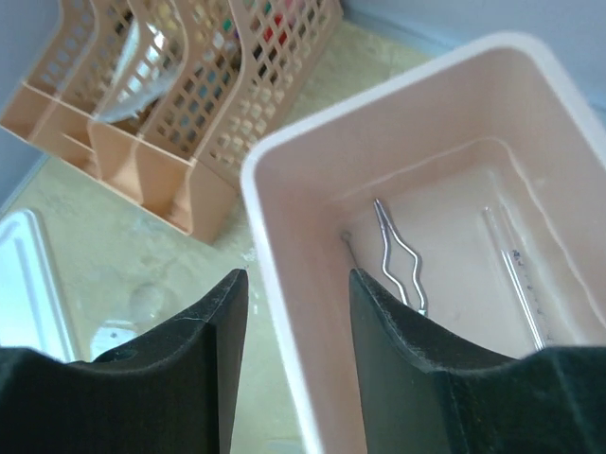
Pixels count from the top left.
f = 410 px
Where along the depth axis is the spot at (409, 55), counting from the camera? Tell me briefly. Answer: Measured from the camera, the spot at (409, 55) is 44.7 cm away.
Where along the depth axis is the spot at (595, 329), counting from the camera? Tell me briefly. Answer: Measured from the camera, the spot at (595, 329) is 29.2 cm away.
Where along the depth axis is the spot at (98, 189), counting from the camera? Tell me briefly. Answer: Measured from the camera, the spot at (98, 189) is 54.8 cm away.
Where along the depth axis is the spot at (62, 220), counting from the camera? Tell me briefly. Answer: Measured from the camera, the spot at (62, 220) is 55.3 cm away.
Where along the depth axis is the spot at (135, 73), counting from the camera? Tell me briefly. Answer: Measured from the camera, the spot at (135, 73) is 47.7 cm away.
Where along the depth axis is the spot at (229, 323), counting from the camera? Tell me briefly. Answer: Measured from the camera, the spot at (229, 323) is 10.8 cm away.
